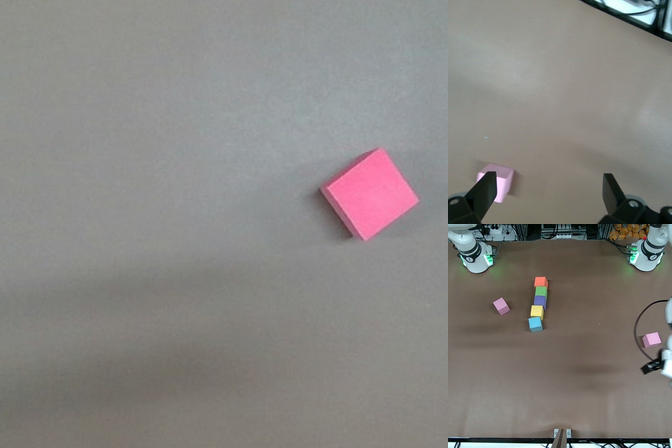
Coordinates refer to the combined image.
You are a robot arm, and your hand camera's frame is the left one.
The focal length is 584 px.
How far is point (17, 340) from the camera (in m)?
0.590
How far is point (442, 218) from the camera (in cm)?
56.6
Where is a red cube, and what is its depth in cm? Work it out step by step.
Location: (372, 193)
Endpoints: (339, 217), (400, 172)
Span in the image = √((400 - 339)² + (217 - 172)²) = 76 px
True span ≈ 6.5 cm
Depth = focal length · true span / span in the image = 584 · 6.5 / 76 = 49.9 cm
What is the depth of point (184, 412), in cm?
59.8
